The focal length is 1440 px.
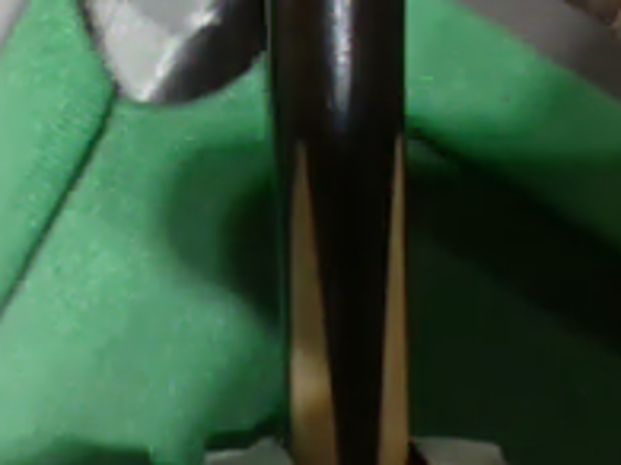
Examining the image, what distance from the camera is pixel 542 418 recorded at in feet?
0.812

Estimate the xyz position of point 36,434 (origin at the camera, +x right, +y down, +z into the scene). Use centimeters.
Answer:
(-4.4, 3.3, 23.0)

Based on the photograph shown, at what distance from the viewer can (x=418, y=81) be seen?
22.6cm

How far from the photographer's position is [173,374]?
0.770 feet

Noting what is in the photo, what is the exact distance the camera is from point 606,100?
22.7cm

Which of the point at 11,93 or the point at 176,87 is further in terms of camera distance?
the point at 176,87

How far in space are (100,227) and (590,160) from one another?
0.077 meters

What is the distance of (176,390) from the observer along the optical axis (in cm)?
23.5

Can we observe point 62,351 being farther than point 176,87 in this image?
No

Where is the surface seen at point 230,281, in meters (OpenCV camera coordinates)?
(-0.013, 0.008, 0.236)

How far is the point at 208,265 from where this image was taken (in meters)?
0.235

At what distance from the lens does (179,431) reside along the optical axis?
235mm

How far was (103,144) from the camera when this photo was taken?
0.757 feet

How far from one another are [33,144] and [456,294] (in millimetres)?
75

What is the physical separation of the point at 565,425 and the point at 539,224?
1.32 inches

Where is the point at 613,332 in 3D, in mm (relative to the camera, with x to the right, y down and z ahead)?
(49, 16, 249)

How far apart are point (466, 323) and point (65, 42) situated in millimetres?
81

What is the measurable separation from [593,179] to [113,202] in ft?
0.246

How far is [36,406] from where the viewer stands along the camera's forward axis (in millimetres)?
230
